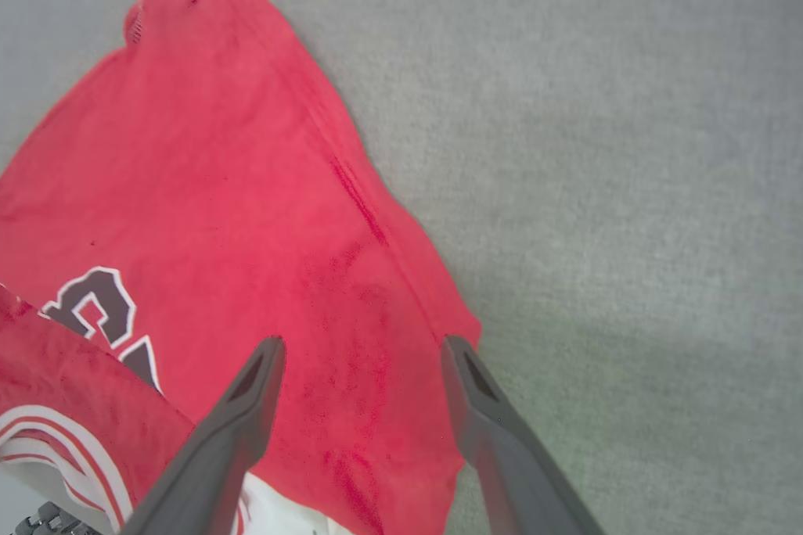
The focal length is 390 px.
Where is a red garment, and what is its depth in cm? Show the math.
Location: (188, 220)
Opposite edges: (173, 405), (362, 149)
Apparent size = sqrt((362 - 173)^2 + (405 - 149)^2) = 318 px
Physical size: about 15.5 cm
Distance = focal length * physical size / apparent size = 390 * 15.5 / 318 = 19.0 cm
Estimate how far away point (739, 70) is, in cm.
14.9
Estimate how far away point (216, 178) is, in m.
0.203
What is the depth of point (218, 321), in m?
0.188
